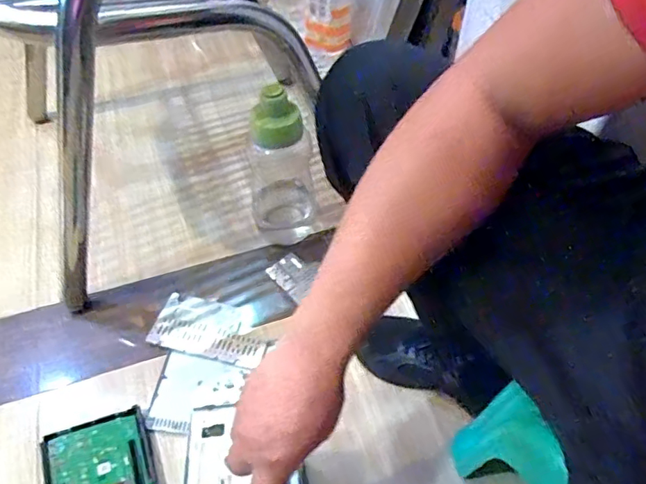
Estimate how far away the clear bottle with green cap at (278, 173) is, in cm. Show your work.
Opposite edges: (271, 83), (288, 244)
Actual size: about 26.0 cm
Apparent size = sqrt((288 - 271)^2 + (244 - 83)^2) = 162 px
Focal length: about 510 px
Distance = focal length * actual size / apparent size = 510 * 26.0 / 162 = 81.9 cm
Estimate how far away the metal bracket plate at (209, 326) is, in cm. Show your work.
Opposite edges: (157, 316), (273, 345)
Actual size: about 18.4 cm
Apparent size = sqrt((273 - 157)^2 + (345 - 316)^2) = 120 px
Distance = focal length * actual size / apparent size = 510 * 18.4 / 120 = 78.2 cm
